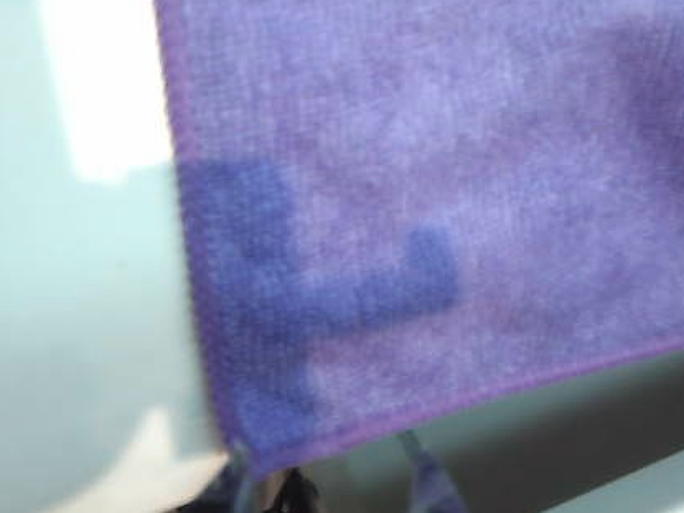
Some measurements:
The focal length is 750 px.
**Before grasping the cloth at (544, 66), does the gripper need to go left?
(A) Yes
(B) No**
(B)

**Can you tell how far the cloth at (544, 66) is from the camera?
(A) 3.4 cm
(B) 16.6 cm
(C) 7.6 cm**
(B)

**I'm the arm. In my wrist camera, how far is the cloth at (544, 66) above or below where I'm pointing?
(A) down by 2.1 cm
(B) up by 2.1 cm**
(B)

